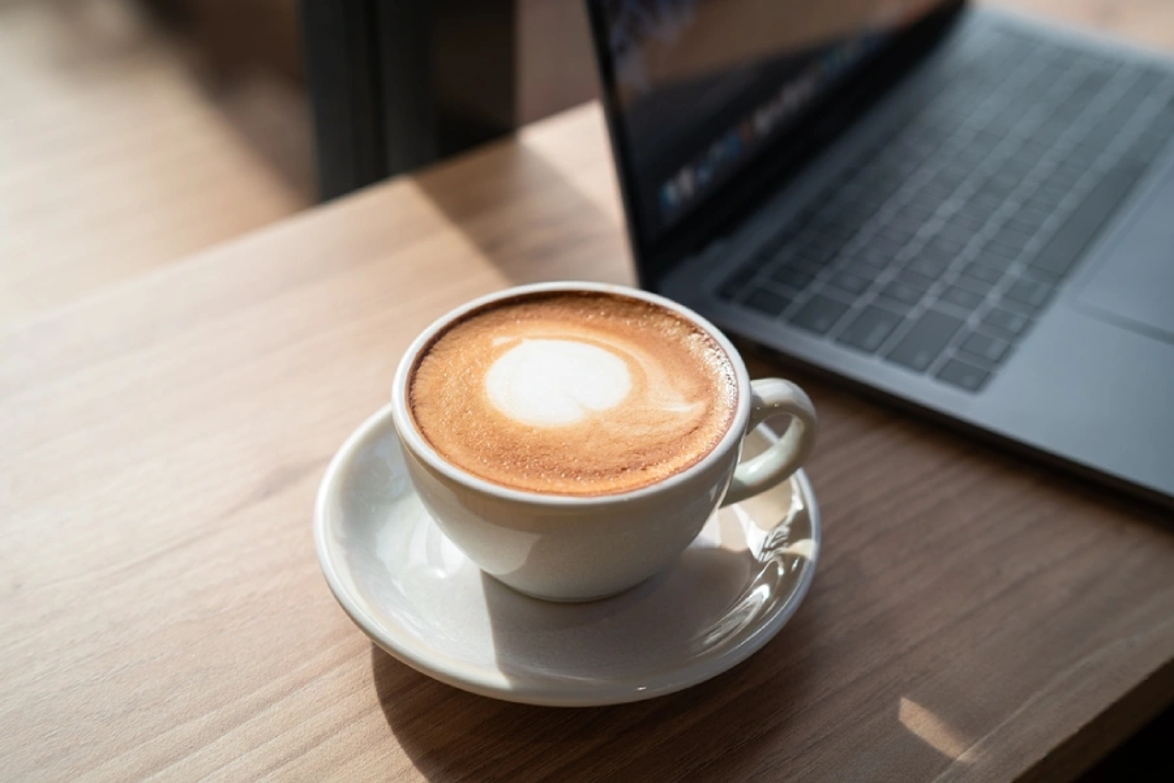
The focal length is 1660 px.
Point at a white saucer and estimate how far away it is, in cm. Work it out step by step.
Position in the image: (553, 634)
Opposite edges: (322, 568), (788, 615)
Size in pixels = √((788 − 322)² + (615 − 568)²) = 468 px
Physical size ≈ 13.3 cm
Distance = focal length × physical size ÷ size in pixels = 1660 × 13.3 ÷ 468 = 47.2 cm
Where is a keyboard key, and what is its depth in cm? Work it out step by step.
Position in the image: (1087, 221)
Opposite edges: (1045, 270), (1134, 165)
Size in pixels = √((1134 − 1045)² + (270 − 165)²) = 138 px
Physical size ≈ 5.8 cm
Distance = focal length × physical size ÷ size in pixels = 1660 × 5.8 ÷ 138 = 69.8 cm
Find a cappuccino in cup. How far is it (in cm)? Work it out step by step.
Position in the image: (583, 435)
Opposite edges: (395, 427), (814, 435)
Size in pixels = √((814 − 395)² + (435 − 427)²) = 419 px
Physical size ≈ 11.7 cm
Distance = focal length × physical size ÷ size in pixels = 1660 × 11.7 ÷ 419 = 46.4 cm
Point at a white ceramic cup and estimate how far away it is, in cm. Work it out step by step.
Position in the image: (607, 521)
Opposite edges: (431, 513), (814, 443)
Size in pixels = √((814 − 431)² + (513 − 443)²) = 389 px
Physical size ≈ 10.5 cm
Distance = focal length × physical size ÷ size in pixels = 1660 × 10.5 ÷ 389 = 44.8 cm
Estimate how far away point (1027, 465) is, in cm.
55.8
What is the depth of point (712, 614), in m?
0.47
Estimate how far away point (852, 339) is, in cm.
60.3
